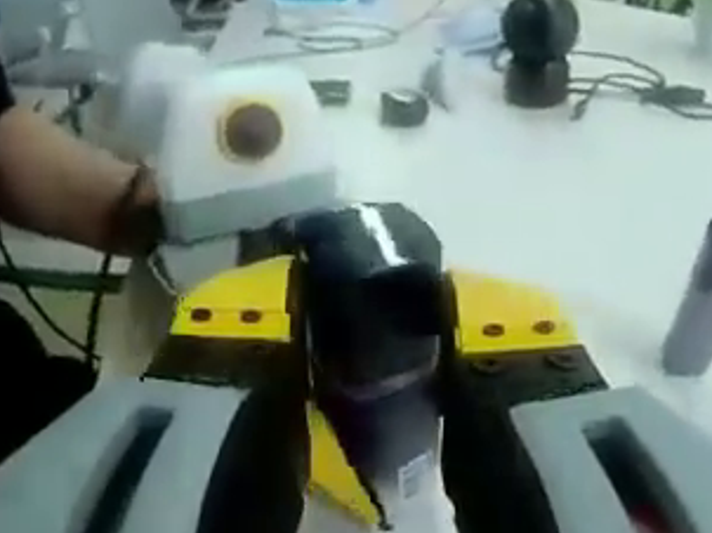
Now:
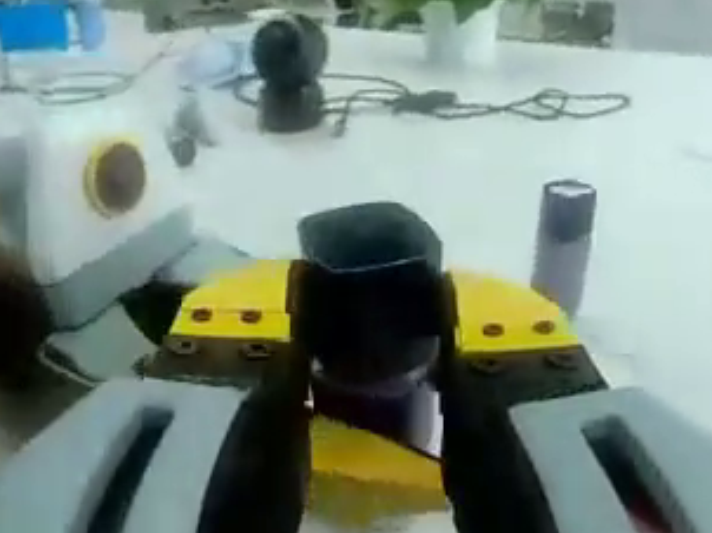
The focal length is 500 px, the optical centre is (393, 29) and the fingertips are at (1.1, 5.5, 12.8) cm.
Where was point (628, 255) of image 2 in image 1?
out of view
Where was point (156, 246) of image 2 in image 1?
[283, 198]
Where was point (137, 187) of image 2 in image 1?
[273, 142]
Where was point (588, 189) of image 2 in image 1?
out of view
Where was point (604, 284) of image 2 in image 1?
out of view
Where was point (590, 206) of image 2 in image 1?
out of view
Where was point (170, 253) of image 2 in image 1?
[297, 208]
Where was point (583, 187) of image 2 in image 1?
out of view
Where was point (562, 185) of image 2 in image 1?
out of view
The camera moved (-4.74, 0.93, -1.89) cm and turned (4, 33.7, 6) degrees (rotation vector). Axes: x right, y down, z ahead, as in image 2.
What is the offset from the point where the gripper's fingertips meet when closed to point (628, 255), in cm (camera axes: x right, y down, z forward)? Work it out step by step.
Match in image 1: out of view, so can't triangulate
Depth ≈ 28.1 cm
Right of the camera ≈ 15.6 cm
Down from the camera ≈ 15.0 cm
From the fingertips = (right, down, depth) − fingertips = (15.6, 15.0, 28.1) − (1.1, 5.5, 12.8) = (14.5, 9.5, 15.3) cm
If I closed now, would that point be between the fingertips? no
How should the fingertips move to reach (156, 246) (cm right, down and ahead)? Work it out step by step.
Match in image 1: (283, 198)
Lens distortion: too large to triangulate
Depth ≈ 14.9 cm
Right of the camera ≈ -8.3 cm
Down from the camera ≈ 7.6 cm
From the fingertips = (right, down, depth) − fingertips = (-8.3, 7.6, 14.9) − (1.1, 5.5, 12.8) = (-9.4, 2.1, 2.1) cm
If I closed now, would that point be between the fingertips? no
